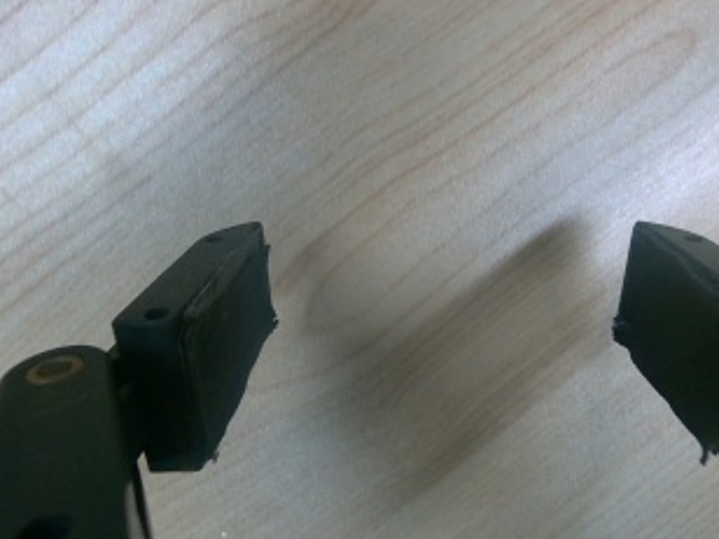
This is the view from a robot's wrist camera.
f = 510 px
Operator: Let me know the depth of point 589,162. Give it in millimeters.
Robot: Looks like 110 millimeters.
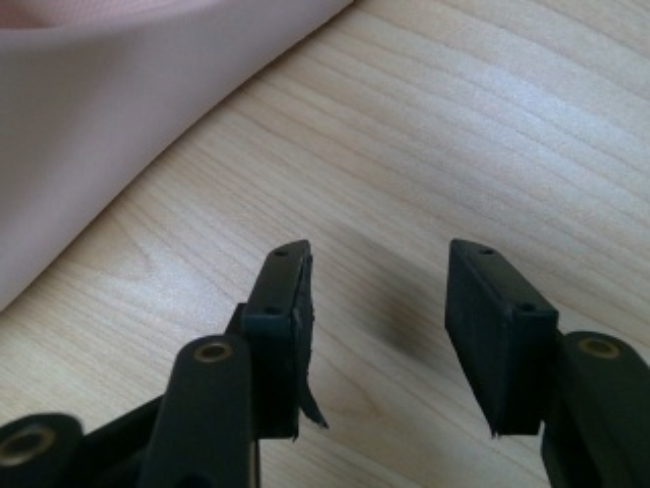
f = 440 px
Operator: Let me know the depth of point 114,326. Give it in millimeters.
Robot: Looks like 138 millimeters.
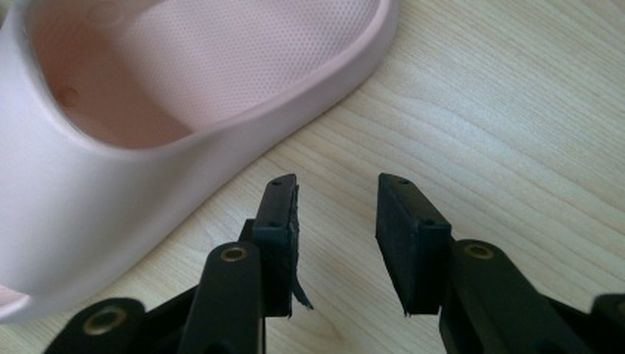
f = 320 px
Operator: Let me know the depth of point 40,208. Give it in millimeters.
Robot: Looks like 109 millimeters.
